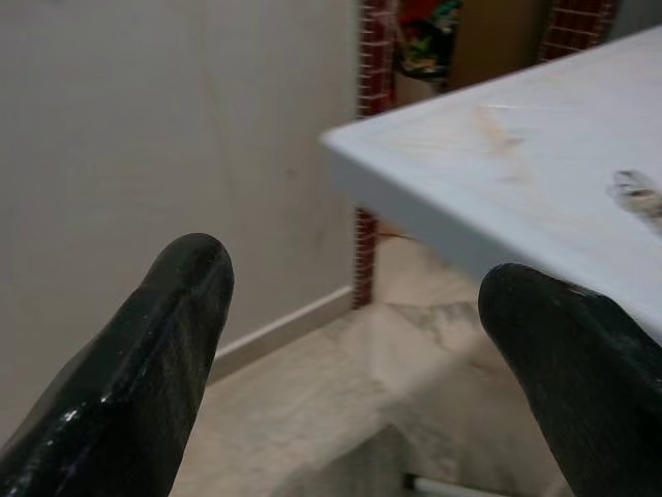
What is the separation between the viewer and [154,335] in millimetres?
64

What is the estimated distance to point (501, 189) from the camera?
0.311 m

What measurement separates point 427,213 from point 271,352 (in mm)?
853

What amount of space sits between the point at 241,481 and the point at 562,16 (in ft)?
5.019

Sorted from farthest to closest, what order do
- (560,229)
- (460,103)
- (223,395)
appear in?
1. (223,395)
2. (460,103)
3. (560,229)

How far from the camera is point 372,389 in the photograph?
978 millimetres

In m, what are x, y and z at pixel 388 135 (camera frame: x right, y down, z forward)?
(0.053, -0.106, 0.396)

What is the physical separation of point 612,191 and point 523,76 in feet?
0.956

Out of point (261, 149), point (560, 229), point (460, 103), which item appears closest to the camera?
point (560, 229)

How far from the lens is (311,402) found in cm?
95.8

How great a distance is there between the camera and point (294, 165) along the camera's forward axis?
34.45 inches

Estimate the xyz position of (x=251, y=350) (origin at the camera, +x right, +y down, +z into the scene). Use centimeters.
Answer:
(-19.4, 24.7, 102.3)

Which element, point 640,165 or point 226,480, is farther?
point 226,480

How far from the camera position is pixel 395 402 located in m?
0.949

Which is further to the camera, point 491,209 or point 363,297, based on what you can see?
point 363,297

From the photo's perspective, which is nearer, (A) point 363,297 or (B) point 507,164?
(B) point 507,164

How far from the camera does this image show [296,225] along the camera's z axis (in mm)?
936

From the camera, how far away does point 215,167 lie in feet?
2.612

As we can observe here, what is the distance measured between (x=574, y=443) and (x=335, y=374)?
38.60 inches

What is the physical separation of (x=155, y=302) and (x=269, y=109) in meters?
0.792

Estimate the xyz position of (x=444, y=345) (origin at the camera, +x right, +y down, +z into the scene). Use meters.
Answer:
(0.284, 0.246, 1.070)

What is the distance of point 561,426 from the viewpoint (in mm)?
77

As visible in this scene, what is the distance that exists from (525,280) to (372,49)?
0.849 meters
